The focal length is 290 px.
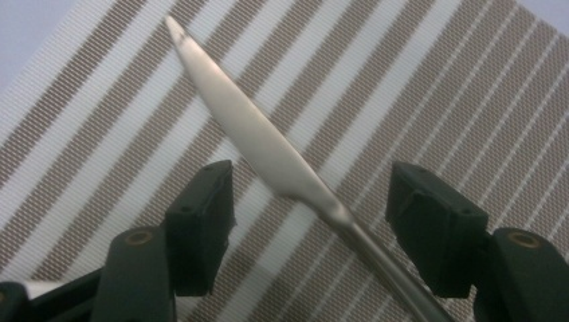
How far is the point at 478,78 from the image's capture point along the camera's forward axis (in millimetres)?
154

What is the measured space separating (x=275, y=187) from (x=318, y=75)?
60 mm

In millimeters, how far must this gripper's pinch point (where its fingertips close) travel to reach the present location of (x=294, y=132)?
40

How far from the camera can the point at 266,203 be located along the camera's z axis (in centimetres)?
14.4

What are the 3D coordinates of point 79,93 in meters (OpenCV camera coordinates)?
(-0.099, -0.033, 0.140)

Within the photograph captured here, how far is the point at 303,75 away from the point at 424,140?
7.1 centimetres

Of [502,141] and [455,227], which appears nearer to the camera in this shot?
[455,227]

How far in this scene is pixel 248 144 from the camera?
0.474ft

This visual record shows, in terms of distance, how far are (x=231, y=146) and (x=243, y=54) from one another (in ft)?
0.154

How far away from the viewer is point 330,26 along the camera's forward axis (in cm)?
15.0

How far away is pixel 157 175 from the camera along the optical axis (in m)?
0.141

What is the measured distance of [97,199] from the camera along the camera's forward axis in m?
0.138

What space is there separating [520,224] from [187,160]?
176 millimetres

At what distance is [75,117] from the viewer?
140 mm

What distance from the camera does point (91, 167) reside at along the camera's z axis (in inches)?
5.48

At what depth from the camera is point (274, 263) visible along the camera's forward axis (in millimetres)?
143

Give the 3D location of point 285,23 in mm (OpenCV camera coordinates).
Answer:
(1, -70, 148)

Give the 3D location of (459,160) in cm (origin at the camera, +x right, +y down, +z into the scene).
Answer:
(9.2, 0.0, 15.2)

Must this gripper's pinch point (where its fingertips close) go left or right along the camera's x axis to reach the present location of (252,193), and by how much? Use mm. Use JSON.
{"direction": "left", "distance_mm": 24}

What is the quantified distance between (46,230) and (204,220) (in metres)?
0.116

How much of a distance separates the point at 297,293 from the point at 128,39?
15.0cm

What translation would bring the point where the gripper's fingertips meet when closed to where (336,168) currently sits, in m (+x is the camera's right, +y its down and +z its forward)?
(0.017, -0.003, 0.035)

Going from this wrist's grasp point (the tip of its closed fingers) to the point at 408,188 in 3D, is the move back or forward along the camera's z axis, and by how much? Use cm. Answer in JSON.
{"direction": "back", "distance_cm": 2.4}

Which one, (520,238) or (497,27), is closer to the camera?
(520,238)

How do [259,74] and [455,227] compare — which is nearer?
[455,227]
